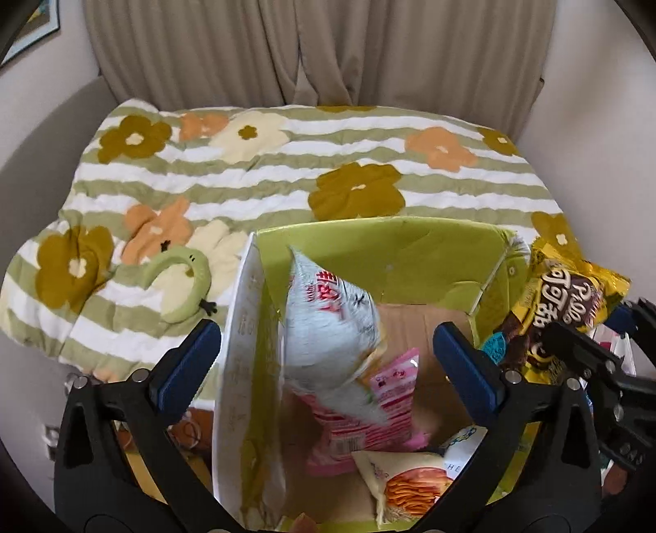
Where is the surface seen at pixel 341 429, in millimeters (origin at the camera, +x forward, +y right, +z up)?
(152, 10, -130)

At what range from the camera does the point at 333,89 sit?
0.92 metres

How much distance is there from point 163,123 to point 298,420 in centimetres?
104.6

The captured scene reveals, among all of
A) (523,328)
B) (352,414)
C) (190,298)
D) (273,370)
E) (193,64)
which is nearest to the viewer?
(523,328)

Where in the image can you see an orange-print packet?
(410, 480)

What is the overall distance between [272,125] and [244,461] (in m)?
0.90

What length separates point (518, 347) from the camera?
11.2 cm

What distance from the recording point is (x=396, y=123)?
0.85 m

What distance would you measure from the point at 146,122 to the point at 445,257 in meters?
1.07

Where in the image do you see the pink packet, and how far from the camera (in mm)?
[383, 433], 155 mm

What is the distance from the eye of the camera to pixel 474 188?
0.70m

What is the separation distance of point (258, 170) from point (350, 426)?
695 mm

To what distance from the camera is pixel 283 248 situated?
20.1cm

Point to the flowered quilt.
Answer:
(287, 172)

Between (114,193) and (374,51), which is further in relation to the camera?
(374,51)

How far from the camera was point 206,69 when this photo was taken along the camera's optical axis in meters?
0.83

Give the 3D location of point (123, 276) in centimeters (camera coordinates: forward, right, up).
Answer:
(47.7, -50.9, -6.1)

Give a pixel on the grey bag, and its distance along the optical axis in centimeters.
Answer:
(332, 328), 13.9 centimeters

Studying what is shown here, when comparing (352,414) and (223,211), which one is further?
(223,211)

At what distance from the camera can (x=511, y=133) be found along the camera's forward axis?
98.6cm

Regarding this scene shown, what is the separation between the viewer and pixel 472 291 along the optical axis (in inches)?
9.91

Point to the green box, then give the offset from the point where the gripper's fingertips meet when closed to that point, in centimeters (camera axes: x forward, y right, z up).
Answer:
(394, 246), offset (8.9, 6.0, 4.0)
